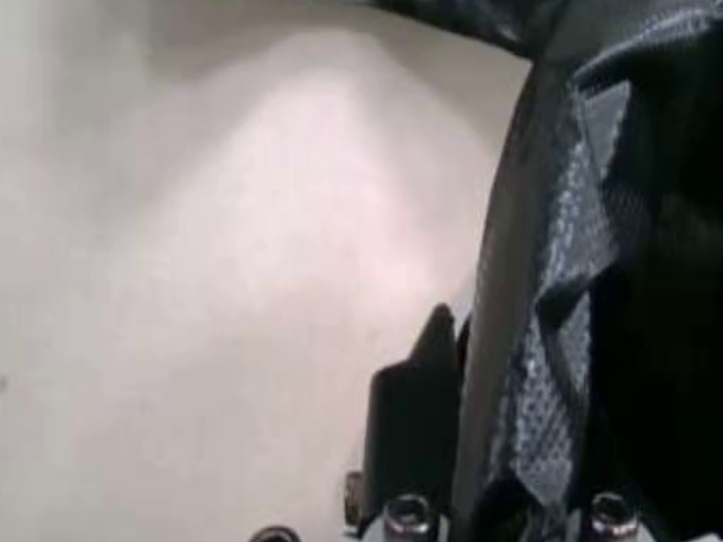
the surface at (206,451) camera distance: 0.453 meters
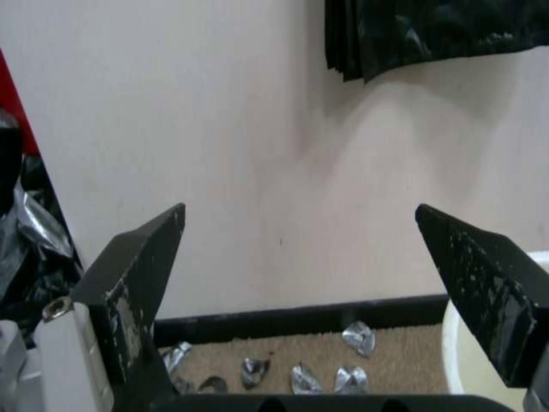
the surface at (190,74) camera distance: 0.393 meters
